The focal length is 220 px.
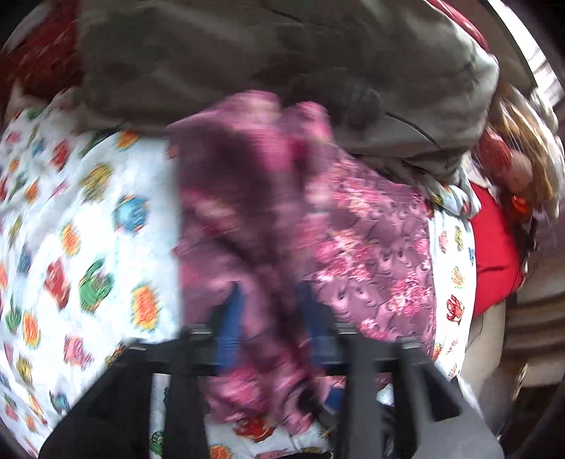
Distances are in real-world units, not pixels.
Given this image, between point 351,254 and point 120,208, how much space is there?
26.2 cm

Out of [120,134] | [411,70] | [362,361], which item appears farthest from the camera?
[120,134]

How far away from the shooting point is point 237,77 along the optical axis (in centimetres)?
17.5

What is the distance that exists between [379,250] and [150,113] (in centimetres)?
32.0

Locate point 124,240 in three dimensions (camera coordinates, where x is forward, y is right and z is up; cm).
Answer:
(19.3, -16.2, -0.8)

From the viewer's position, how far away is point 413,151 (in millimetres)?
232

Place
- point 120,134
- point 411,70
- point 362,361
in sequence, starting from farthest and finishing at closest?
1. point 120,134
2. point 411,70
3. point 362,361

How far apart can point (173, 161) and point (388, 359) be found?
0.861 ft

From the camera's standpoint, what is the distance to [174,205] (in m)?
0.214

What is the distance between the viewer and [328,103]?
0.206 m

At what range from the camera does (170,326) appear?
0.604ft

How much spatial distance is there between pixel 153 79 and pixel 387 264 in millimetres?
341

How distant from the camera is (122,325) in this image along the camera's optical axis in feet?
0.557

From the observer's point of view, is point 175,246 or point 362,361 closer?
point 362,361

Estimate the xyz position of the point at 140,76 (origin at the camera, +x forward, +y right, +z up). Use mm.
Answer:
(159, -150, 172)

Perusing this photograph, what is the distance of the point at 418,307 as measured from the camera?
8.92 inches

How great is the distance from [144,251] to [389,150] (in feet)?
1.026

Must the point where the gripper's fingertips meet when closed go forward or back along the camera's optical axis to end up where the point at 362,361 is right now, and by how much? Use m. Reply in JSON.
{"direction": "back", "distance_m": 0.070}

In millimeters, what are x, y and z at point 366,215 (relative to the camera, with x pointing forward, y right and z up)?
(236, 104, 20)

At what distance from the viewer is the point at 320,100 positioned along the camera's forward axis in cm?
20.3

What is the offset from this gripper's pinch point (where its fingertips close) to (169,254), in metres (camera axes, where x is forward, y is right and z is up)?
(0.071, -0.108, 0.013)

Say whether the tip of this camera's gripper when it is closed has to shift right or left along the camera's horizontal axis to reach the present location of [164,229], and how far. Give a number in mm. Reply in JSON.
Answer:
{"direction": "left", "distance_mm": 116}

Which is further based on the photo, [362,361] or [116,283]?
[116,283]

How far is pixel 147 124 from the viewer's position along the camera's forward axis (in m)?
0.213

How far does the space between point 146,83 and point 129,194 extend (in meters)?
0.131

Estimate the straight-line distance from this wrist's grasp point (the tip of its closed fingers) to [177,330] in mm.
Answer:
127
